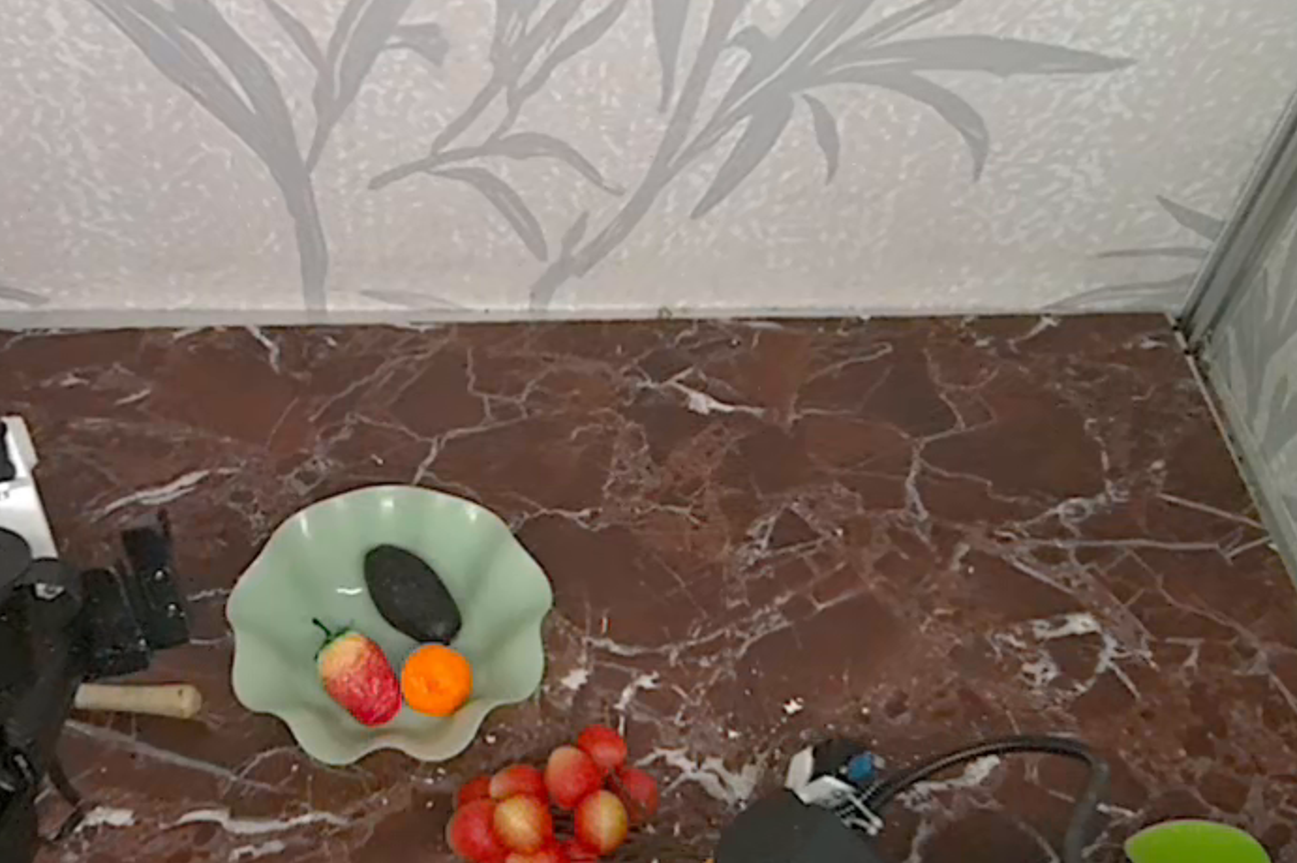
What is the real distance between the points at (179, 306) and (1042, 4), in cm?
76.8
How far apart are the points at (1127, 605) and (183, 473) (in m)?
0.751
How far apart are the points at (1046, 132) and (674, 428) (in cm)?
39.0
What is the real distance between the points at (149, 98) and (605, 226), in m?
0.398
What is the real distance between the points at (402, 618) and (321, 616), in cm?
5.9
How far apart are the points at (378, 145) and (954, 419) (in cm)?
53.9
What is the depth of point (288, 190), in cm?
117.2
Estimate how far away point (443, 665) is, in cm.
97.4
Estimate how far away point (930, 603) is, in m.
1.056
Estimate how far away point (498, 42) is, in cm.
106.9
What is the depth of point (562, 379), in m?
1.205
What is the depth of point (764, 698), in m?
1.004
